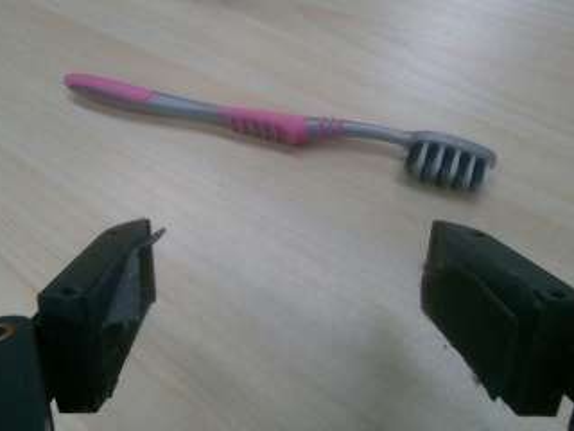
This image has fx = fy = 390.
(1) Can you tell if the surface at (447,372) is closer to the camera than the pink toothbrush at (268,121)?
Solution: yes
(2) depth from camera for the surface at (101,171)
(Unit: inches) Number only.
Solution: 6.3
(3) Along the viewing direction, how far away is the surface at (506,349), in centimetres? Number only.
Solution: 7.3
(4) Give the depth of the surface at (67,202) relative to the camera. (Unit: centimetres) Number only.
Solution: 15.3
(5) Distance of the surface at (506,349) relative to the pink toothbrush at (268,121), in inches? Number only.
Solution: 4.7
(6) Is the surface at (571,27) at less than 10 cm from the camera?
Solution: no
